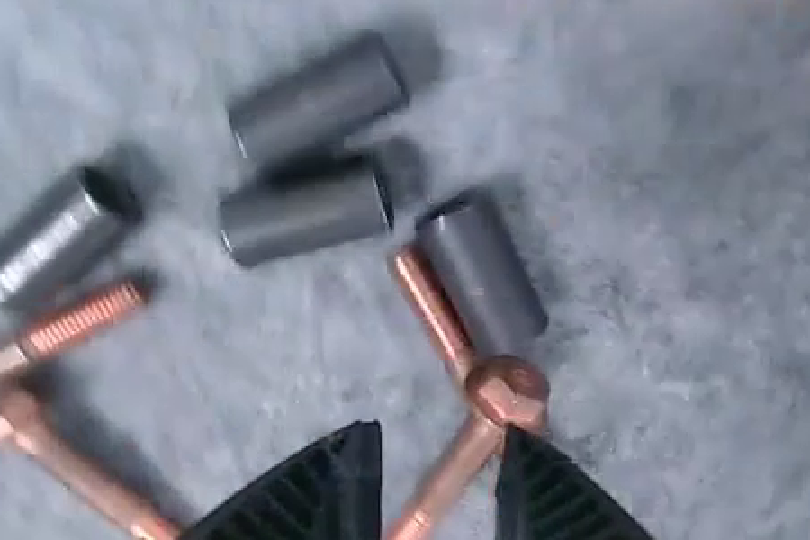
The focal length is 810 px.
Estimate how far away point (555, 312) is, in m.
0.195
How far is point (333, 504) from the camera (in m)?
0.114
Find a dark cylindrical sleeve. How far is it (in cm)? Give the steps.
Pixel: (463, 236)
Edge pixels: (449, 298), (520, 259)
Size in the image = √((520 − 449)² + (298 − 259)²) = 81 px
Physical size ≈ 1.8 cm
Depth = focal length × physical size / size in the image = 810 × 1.8 / 81 = 18.0 cm
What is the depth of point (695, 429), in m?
0.206
